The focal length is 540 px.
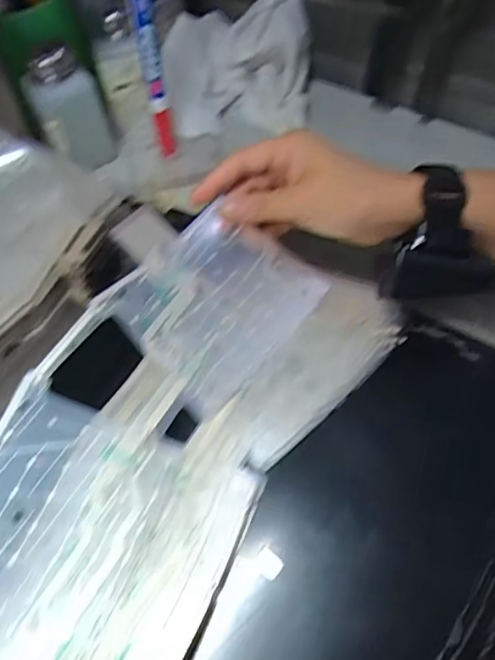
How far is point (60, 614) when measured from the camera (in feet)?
0.847

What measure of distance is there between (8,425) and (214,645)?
0.532 feet

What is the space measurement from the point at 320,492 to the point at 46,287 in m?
0.243

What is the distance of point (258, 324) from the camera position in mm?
362

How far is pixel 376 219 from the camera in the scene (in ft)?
1.182

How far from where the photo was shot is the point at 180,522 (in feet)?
0.972

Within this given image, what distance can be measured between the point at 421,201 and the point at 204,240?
141 mm

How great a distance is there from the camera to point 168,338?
34.1 centimetres

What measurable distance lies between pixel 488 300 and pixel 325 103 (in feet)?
0.903

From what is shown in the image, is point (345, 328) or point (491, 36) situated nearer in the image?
point (345, 328)

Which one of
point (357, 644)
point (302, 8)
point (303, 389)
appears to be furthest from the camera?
point (302, 8)

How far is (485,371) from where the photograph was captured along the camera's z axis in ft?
1.155

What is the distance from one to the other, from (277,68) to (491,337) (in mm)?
340

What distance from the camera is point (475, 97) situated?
0.475m

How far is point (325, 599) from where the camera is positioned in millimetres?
277

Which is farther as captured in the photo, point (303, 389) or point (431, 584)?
point (303, 389)

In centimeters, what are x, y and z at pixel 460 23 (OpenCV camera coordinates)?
(15.6, -22.4, 42.3)

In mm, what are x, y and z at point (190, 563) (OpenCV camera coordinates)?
(-32, 129, 284)

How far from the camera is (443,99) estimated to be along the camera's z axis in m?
0.494

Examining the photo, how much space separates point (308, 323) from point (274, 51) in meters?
0.301

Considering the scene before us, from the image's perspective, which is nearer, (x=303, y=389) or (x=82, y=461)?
(x=82, y=461)

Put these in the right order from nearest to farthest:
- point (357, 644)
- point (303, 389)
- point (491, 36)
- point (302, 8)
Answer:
point (357, 644), point (303, 389), point (491, 36), point (302, 8)

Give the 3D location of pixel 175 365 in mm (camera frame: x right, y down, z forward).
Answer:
(-46, 23, 337)
